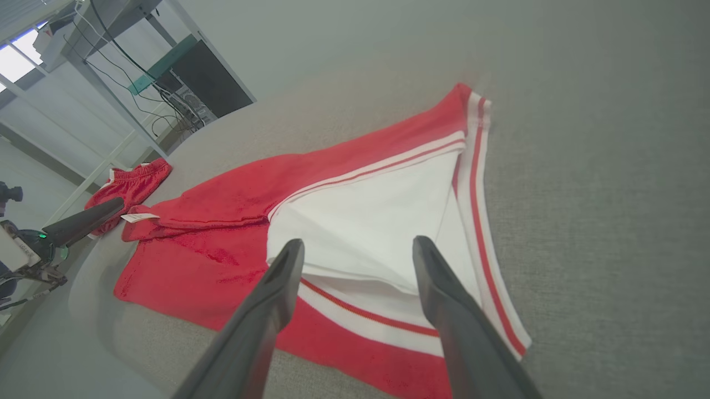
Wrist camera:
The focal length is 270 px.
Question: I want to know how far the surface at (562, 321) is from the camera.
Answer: Depth: 11.8 cm.

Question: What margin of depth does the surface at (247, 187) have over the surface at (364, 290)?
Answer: Roughly 9.1 cm.

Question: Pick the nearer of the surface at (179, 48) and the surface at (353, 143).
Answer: The surface at (353, 143) is nearer the lens.

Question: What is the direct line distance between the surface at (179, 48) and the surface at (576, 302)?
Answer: That's roughly 193.0 cm.

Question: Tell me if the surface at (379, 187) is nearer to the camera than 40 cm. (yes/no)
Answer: Yes

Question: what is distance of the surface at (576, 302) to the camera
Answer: The camera is 11.8 cm from the surface at (576, 302).

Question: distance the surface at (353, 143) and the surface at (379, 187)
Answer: About 5.7 cm.

